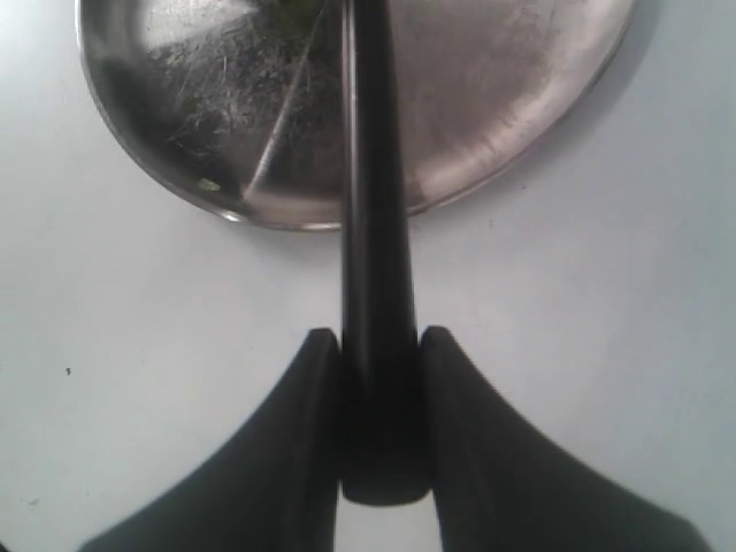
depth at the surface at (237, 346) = 0.24 metres.
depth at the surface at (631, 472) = 0.20 metres.
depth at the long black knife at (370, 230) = 0.12 metres.
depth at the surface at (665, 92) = 0.23 metres.
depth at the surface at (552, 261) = 0.22 metres.
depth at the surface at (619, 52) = 0.24 metres.
